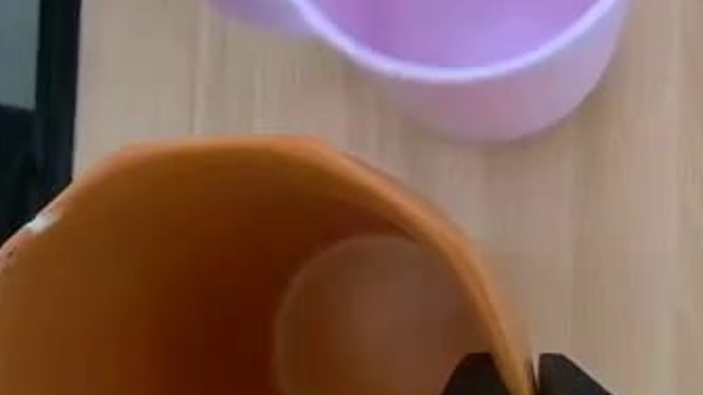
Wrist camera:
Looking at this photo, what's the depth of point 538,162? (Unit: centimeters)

Its depth is about 22.2 cm.

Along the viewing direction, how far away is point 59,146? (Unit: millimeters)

Maybe 332 mm.

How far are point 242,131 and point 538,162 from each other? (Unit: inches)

~5.4 in

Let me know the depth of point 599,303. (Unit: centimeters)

Maybe 21.1 cm.

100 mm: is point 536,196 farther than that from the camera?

Yes

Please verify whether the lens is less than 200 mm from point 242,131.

No

